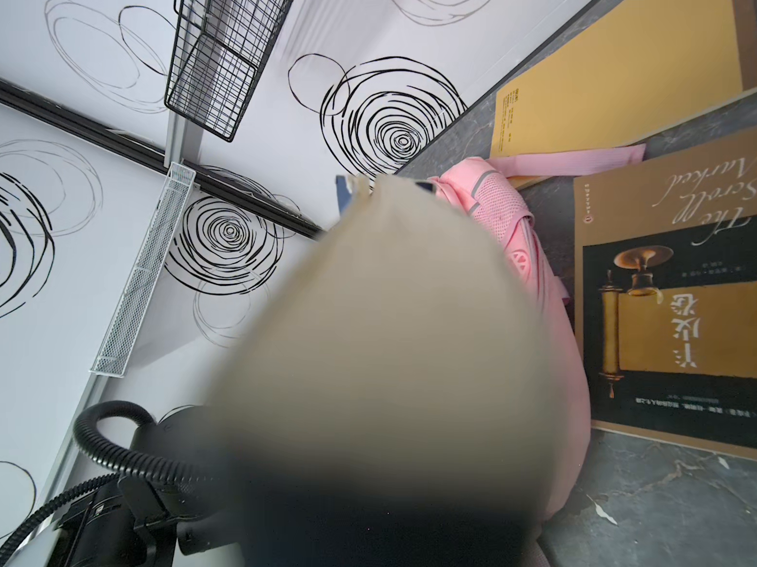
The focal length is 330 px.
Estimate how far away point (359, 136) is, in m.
0.700
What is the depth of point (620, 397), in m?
0.246
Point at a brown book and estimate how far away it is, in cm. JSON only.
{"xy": [718, 293], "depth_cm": 21.9}
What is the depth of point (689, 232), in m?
0.240
